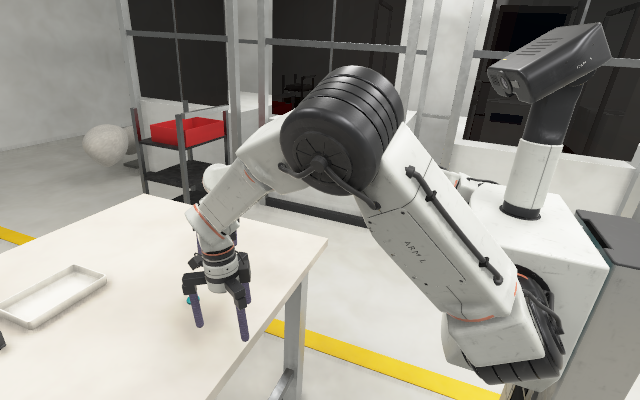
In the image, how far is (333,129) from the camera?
0.999 feet

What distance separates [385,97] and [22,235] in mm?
3539

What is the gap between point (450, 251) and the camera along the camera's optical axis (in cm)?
36.2

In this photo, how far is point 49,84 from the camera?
202.83 inches

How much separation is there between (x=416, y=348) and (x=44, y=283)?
70.14 inches

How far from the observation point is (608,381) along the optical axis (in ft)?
1.937

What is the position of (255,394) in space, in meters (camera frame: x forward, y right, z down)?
(1.676, -0.310, 0.935)

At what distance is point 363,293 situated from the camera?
2.426m

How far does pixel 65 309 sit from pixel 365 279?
76.75 inches

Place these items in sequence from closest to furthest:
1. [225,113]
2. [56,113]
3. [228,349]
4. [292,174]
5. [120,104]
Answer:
[292,174] → [228,349] → [225,113] → [56,113] → [120,104]

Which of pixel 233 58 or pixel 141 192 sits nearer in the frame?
pixel 233 58

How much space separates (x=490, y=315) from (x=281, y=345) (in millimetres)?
1754

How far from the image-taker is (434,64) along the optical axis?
191.31 inches

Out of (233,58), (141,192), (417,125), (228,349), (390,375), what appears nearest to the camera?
(228,349)

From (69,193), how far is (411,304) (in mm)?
3571

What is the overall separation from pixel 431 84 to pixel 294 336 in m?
4.465

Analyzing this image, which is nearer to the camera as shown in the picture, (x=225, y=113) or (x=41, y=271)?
(x=41, y=271)

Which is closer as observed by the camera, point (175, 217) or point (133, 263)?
point (133, 263)

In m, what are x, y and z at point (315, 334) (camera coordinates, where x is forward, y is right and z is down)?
(2.041, -0.026, 0.787)

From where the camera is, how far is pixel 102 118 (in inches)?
237.60

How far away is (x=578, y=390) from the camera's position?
2.020 ft

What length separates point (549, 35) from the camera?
557mm

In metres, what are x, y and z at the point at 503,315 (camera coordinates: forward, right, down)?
(0.395, 0.208, 0.131)
